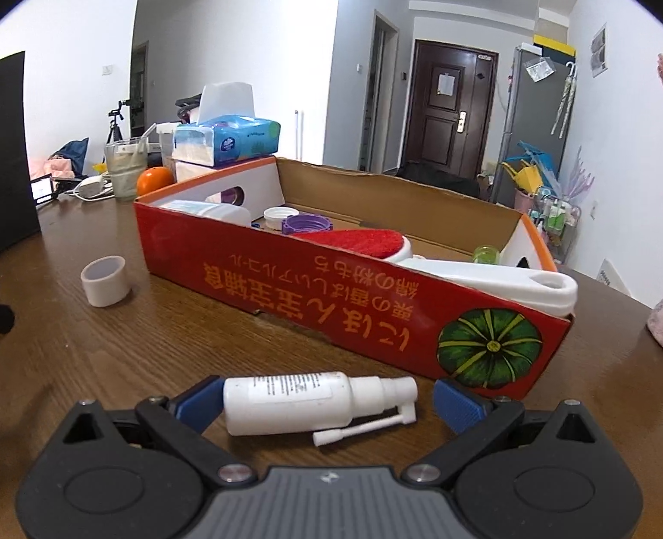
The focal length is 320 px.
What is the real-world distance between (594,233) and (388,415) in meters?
1.608

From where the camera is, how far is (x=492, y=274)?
0.155 m

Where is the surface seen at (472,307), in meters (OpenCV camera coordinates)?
(0.071, 0.018, 0.151)

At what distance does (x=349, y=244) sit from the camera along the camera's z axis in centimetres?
21.4

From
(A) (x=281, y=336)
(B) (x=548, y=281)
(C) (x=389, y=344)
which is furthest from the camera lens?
(A) (x=281, y=336)

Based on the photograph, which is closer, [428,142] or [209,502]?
[209,502]

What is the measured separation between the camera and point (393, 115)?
384.4 cm

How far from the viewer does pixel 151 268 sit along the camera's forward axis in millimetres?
263

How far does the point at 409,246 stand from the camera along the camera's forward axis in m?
0.202

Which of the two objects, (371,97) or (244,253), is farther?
(371,97)

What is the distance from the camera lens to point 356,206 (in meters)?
0.397

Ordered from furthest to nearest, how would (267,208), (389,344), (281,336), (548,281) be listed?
(267,208), (281,336), (389,344), (548,281)

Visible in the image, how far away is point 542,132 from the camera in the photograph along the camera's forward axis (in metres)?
2.103

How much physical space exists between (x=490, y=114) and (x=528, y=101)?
5.786ft

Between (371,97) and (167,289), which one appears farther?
(371,97)

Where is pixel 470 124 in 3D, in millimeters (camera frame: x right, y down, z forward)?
(1889, -2032, 3801)

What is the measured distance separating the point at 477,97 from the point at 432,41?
3.373 ft

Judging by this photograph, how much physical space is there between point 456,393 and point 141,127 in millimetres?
5019

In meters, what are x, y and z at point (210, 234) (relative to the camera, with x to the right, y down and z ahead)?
(-0.081, -0.025, 0.206)

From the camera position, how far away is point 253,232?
0.619ft

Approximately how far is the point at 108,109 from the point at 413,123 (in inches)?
150.05

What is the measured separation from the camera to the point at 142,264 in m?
0.282

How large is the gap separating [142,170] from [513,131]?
2.774 metres
